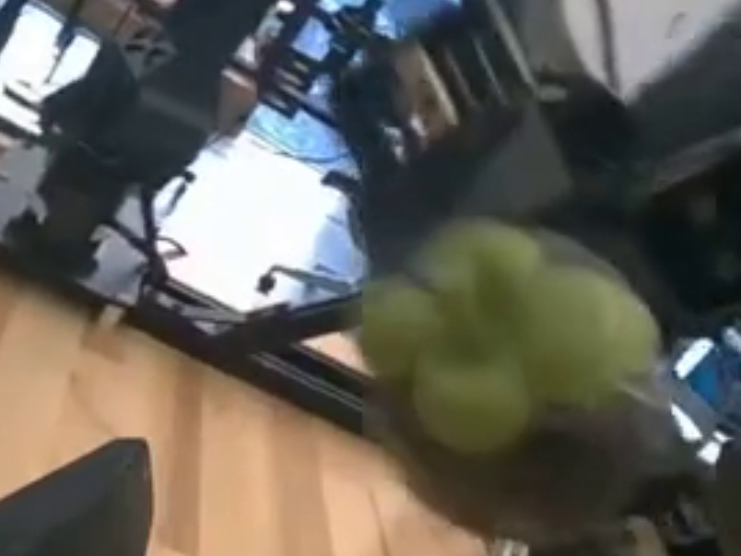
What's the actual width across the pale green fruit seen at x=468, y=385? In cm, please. Around 2.4 cm
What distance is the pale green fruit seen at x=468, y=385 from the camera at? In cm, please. Around 17.8 cm
